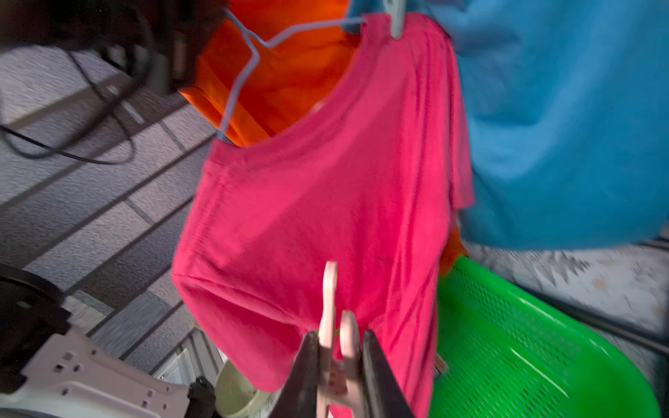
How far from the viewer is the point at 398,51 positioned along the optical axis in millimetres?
247

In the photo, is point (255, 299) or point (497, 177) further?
point (497, 177)

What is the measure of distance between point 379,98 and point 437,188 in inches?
4.40

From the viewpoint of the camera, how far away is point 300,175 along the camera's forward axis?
0.23 m

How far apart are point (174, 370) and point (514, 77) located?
83.9 cm

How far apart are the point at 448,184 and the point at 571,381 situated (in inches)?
10.80

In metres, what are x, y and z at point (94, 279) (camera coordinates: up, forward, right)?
(-0.136, 0.498, -0.518)

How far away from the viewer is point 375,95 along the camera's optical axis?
24.6cm

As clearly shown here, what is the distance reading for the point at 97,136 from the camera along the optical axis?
0.46 metres

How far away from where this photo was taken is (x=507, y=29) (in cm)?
19.1

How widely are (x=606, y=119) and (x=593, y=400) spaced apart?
284 mm

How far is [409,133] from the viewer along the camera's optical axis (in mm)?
264

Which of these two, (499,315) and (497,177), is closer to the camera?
(497,177)

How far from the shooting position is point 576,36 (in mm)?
180

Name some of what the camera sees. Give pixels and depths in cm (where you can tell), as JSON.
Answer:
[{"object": "light-blue wire hanger", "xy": [246, 69]}, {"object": "peach clothespin", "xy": [331, 307], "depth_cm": 8.7}, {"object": "mint clothespin", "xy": [396, 17], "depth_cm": 23.5}]

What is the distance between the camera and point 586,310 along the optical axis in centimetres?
34.7

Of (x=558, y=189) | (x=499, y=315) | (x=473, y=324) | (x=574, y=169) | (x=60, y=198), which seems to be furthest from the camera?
(x=60, y=198)

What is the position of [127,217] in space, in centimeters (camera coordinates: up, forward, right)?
(-1.4, 51.3, -46.1)
